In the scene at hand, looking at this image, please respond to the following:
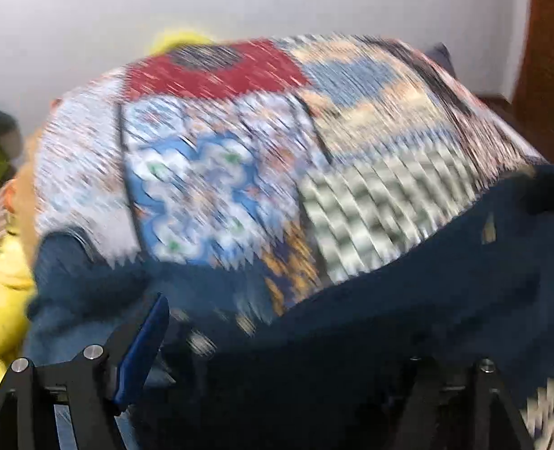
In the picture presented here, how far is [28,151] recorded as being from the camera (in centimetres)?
20.5

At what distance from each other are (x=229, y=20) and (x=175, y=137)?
34.71 inches

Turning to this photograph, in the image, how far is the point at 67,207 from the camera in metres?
0.18

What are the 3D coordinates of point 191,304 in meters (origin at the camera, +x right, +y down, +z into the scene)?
(-0.067, 0.063, 0.206)

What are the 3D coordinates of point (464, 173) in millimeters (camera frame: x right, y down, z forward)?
(175, -47, 211)

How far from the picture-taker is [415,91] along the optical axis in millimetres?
259

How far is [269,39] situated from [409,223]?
15.09 inches

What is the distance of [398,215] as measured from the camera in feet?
0.64

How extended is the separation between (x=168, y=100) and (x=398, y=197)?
0.780 feet

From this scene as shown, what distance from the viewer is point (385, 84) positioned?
0.28m

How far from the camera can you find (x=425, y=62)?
0.38 metres

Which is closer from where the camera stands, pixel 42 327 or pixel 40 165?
pixel 42 327

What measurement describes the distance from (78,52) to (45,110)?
0.30 metres

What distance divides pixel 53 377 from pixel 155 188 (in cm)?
18.7

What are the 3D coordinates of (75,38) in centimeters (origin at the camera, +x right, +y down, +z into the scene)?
(-71.8, -69.6, 63.8)

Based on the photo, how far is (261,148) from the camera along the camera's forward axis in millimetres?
269

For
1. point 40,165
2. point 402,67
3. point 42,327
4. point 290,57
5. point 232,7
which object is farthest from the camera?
point 232,7

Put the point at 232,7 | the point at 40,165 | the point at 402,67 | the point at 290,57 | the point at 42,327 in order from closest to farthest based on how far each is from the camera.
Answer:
the point at 42,327
the point at 40,165
the point at 402,67
the point at 290,57
the point at 232,7

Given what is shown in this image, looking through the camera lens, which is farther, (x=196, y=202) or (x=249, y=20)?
(x=249, y=20)

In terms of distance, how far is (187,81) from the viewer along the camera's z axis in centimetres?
28.4

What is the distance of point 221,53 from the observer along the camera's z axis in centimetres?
33.6

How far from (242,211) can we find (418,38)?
4.457 ft

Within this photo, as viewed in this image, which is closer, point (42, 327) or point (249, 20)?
point (42, 327)
